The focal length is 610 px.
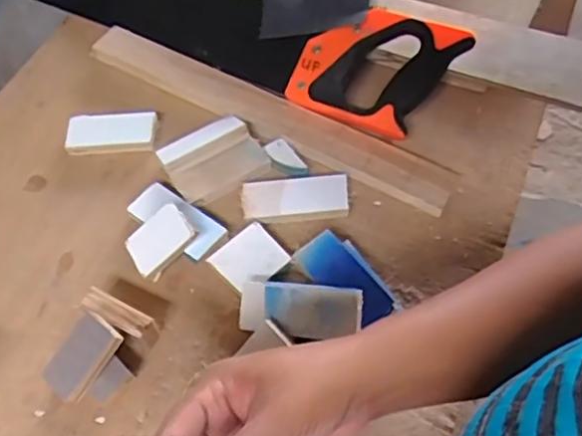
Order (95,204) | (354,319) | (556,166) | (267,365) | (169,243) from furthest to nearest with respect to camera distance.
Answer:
(556,166)
(95,204)
(169,243)
(354,319)
(267,365)

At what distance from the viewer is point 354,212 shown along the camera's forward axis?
1.777 feet

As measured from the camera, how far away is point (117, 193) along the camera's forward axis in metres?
0.564

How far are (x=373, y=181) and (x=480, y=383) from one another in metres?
0.224

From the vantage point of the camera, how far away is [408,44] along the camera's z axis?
0.573 metres

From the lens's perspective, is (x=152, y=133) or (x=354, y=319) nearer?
(x=354, y=319)

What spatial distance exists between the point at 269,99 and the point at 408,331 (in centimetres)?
31.1

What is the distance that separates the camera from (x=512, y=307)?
0.365m

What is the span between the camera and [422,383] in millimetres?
350

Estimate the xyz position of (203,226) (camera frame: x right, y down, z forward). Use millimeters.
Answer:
(-75, 7, 521)

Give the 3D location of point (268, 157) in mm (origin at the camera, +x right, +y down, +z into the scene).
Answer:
(-21, -56, 559)

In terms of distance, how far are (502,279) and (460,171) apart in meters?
0.207

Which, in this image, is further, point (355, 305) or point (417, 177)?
point (417, 177)

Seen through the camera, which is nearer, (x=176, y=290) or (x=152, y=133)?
(x=176, y=290)

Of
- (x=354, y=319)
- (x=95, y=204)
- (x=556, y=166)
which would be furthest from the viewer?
(x=556, y=166)

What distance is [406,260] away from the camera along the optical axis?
0.524 m

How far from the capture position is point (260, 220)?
0.533 metres

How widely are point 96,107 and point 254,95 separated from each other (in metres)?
0.168

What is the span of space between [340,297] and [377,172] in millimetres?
144

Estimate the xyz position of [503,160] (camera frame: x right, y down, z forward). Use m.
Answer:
(0.198, -0.054, 0.570)

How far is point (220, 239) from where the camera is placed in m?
0.526

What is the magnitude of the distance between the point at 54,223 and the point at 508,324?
39.7 centimetres

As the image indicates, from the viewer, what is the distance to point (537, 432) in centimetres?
25.7
